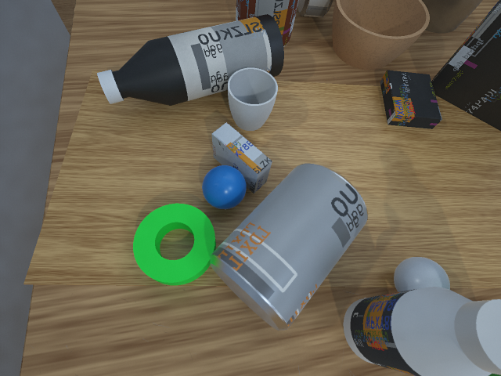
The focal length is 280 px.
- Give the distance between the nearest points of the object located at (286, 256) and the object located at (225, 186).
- approx. 2 cm
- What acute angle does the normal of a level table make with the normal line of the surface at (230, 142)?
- approx. 1 degree
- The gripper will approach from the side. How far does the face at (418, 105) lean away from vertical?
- approx. 90 degrees
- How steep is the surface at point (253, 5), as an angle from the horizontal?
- approx. 90 degrees
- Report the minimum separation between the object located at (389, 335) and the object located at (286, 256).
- approx. 4 cm
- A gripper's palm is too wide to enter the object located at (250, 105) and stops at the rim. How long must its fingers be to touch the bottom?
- approx. 5 cm
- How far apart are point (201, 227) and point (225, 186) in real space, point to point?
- approx. 4 cm
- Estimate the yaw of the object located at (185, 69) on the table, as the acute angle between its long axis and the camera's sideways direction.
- approx. 24 degrees
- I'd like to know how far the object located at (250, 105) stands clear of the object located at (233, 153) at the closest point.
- approx. 2 cm
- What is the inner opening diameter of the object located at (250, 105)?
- approx. 5 cm
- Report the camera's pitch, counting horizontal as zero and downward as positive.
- approx. 65 degrees
